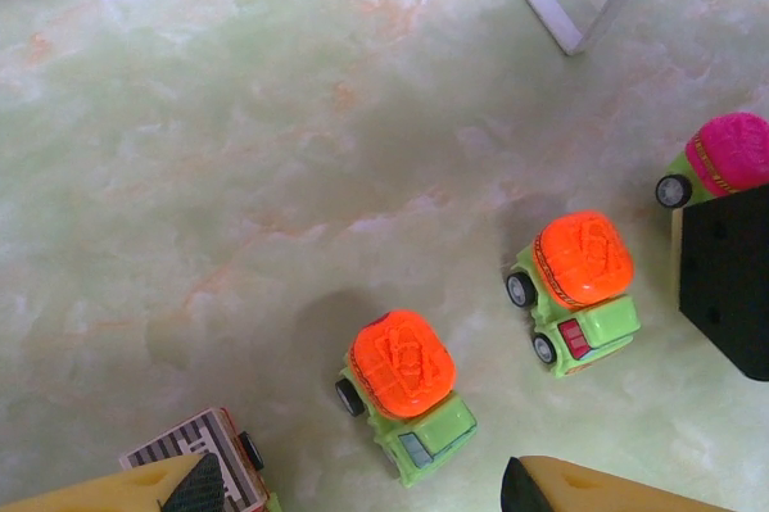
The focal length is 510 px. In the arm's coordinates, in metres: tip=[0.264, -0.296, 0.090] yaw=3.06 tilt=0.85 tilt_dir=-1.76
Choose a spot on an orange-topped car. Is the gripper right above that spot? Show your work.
Orange-topped car: pixel (399, 374)
Spot straight below the gripper: (337, 456)
Error right in the picture: about 0.014 m
Error up in the picture: about 0.021 m
Picture right, in the arm's axes = (cos(yaw), sin(yaw)) = (cos(3.06), sin(3.06)) = (-0.997, 0.082)
Picture up, in the arm's axes = (-sin(yaw), cos(yaw)) = (-0.082, -0.997)
Move = error right * picture right + error up * picture up = 0.014 * (-0.997, 0.082) + 0.021 * (-0.082, -0.997) = (-0.016, -0.020) m
Goal = tip + move = (0.264, -0.296) + (-0.016, -0.020) = (0.248, -0.316) m
Distance to move = sqrt((-0.016)^2 + (-0.020)^2) = 0.026 m
Lined up (within 0.02 m)? 0.026 >= 0.02, so no
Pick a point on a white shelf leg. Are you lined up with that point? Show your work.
White shelf leg: pixel (573, 41)
Spot straight below the gripper: (337, 456)
Error right in the picture: about 0.102 m
Error up in the picture: about 0.178 m
Picture right, in the arm's axes = (cos(yaw), sin(yaw)) = (cos(3.06), sin(3.06)) = (-0.997, 0.082)
Picture up, in the arm's axes = (-sin(yaw), cos(yaw)) = (-0.082, -0.997)
Move = error right * picture right + error up * picture up = 0.102 * (-0.997, 0.082) + 0.178 * (-0.082, -0.997) = (-0.116, -0.169) m
Goal = tip + move = (0.264, -0.296) + (-0.116, -0.169) = (0.148, -0.465) m
Distance to move = sqrt((-0.116)^2 + (-0.169)^2) = 0.205 m
Lined up (within 0.02 m)? 0.205 >= 0.02, so no
